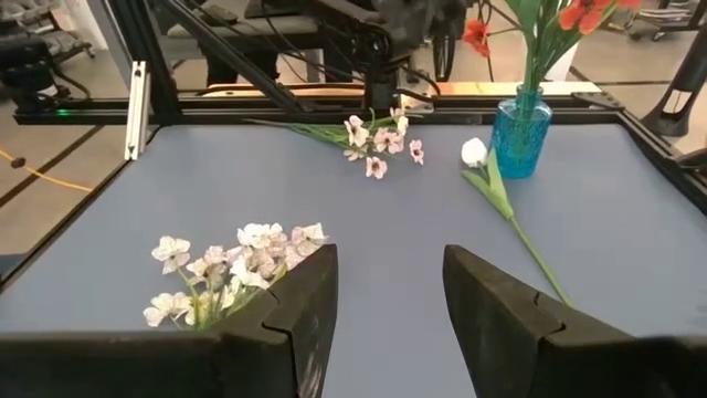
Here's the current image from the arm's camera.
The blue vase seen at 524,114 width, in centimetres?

6.0 centimetres

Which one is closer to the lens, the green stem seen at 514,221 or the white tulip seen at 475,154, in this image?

It looks like the green stem is nearer.

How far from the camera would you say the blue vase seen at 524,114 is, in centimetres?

41.5 centimetres from the camera.

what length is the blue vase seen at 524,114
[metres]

I'd guess 0.108 metres.

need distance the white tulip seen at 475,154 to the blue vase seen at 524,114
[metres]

About 0.075 metres, straight-line.

